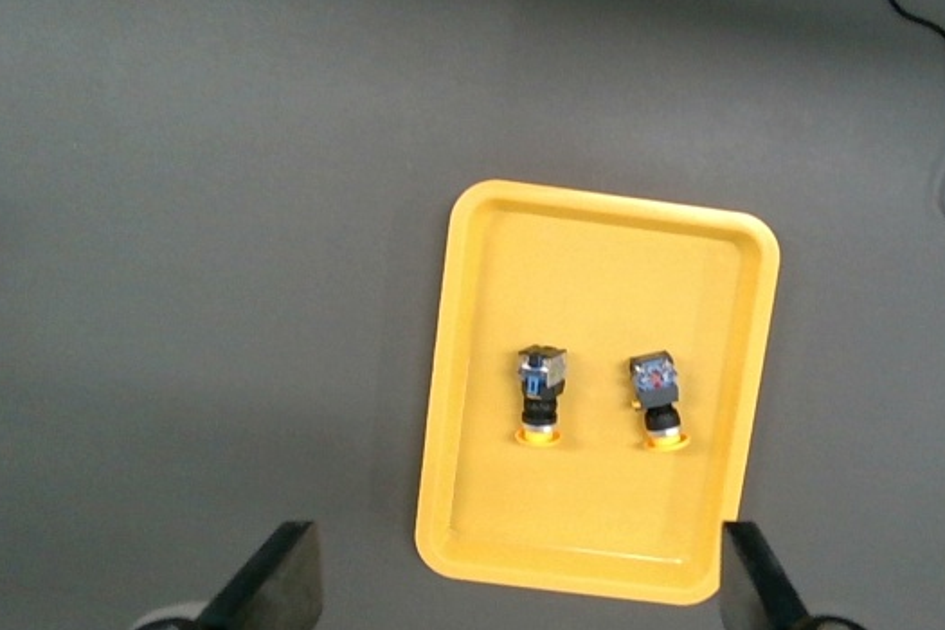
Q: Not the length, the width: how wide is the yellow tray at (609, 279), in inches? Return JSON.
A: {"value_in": 10.4}
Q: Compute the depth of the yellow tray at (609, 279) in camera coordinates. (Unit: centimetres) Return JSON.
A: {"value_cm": 58.4}
